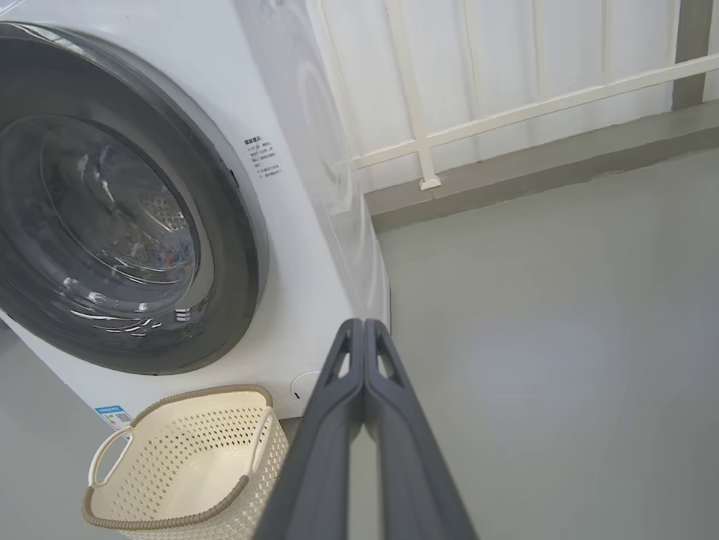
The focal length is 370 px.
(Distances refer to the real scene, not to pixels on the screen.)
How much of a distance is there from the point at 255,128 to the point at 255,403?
0.44 metres

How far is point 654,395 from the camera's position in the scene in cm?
51.9

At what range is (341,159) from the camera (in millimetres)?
649

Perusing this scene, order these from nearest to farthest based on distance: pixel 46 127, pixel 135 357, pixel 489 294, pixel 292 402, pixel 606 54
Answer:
pixel 46 127 → pixel 135 357 → pixel 292 402 → pixel 489 294 → pixel 606 54

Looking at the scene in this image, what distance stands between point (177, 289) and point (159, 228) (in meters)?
0.10

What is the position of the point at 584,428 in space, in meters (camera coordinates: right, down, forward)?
(0.315, 0.222, 0.511)

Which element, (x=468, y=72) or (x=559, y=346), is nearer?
(x=559, y=346)

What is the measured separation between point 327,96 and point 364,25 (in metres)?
0.54

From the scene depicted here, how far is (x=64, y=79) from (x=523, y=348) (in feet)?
2.45

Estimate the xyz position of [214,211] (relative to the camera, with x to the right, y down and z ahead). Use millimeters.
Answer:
(-160, -65, 404)

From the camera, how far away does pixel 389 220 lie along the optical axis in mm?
1159

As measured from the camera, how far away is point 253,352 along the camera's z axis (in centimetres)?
57.8

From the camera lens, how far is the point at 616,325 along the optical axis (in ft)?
2.09

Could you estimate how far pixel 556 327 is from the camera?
2.227 ft

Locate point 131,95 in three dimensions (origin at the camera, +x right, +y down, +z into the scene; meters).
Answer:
(-0.225, -0.172, 0.351)

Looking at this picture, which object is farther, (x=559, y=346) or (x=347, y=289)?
(x=559, y=346)

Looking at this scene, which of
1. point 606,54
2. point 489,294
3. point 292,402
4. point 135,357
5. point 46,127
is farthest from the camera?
point 606,54

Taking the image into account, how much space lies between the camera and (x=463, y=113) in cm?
115.0

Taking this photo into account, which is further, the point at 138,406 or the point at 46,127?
the point at 138,406

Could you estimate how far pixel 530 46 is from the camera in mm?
1054

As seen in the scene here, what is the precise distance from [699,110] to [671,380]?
3.402 ft

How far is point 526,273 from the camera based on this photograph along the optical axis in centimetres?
82.9

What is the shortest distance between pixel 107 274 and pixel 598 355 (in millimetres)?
818
